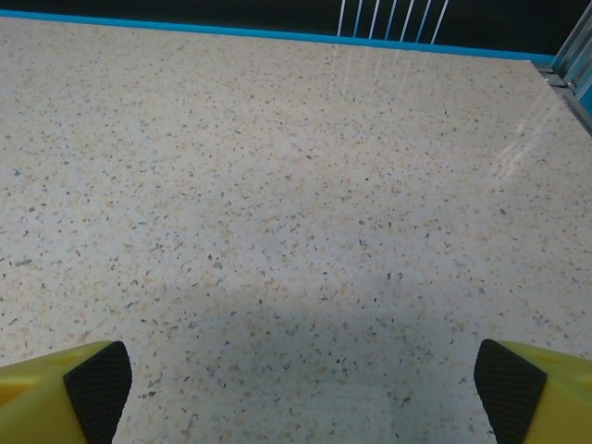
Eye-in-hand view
The spot at pixel (138, 361) is at a depth of 16.2 cm.
The camera sees the spot at pixel (488, 181) at a depth of 25.4 cm.
Comparing how far the spot at pixel (81, 81) and the spot at pixel (222, 365) are from the camera, the farther is the spot at pixel (81, 81).
The distance from the camera to the spot at pixel (485, 275) comes out to 20.6 cm.
Taking depth into account, the spot at pixel (222, 365) and the spot at pixel (81, 81) are 26.7 cm apart.
The spot at pixel (123, 131) appears at a camera distance of 26.0 cm.
